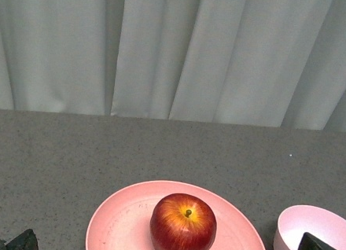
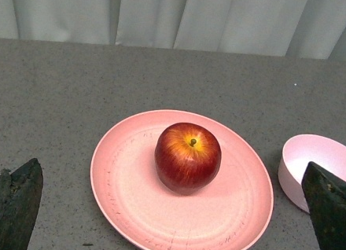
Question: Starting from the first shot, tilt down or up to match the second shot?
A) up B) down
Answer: B

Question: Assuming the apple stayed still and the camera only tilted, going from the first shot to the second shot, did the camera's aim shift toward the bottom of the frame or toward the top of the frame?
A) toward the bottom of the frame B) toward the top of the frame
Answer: A

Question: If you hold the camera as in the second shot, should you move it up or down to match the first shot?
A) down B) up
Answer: B

